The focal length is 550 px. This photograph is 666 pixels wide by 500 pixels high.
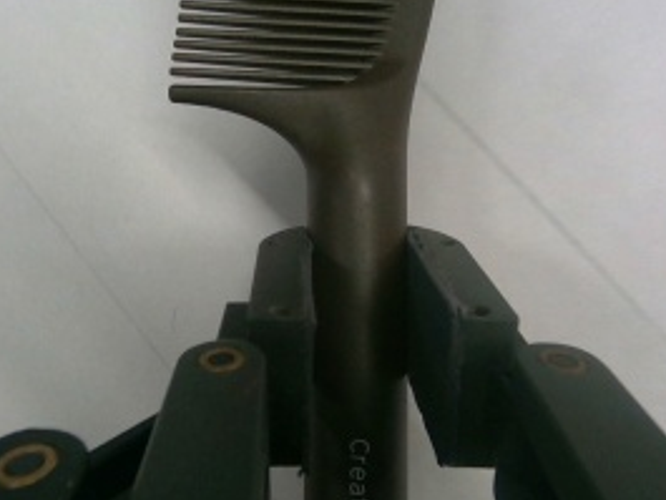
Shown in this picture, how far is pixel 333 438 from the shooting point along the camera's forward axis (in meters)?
0.085

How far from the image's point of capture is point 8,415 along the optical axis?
0.126m

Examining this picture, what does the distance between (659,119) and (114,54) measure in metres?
0.135

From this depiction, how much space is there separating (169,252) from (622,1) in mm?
127

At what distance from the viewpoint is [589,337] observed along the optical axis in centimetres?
12.7

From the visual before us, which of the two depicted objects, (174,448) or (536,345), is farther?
(536,345)

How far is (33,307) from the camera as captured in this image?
0.129 m

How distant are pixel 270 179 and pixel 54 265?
0.057m

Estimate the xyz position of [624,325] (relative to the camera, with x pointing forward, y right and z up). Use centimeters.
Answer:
(12.8, 6.6, -1.7)

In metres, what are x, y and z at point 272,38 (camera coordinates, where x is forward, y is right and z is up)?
(0.085, -0.010, 0.033)

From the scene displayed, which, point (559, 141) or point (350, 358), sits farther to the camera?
point (559, 141)

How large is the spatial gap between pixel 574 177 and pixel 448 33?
1.83 inches

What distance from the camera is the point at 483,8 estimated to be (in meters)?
0.137

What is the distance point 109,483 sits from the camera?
0.205 ft

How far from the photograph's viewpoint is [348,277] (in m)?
0.088

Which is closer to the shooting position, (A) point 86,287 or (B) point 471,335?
(B) point 471,335

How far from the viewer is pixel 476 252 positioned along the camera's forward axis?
13.0 cm
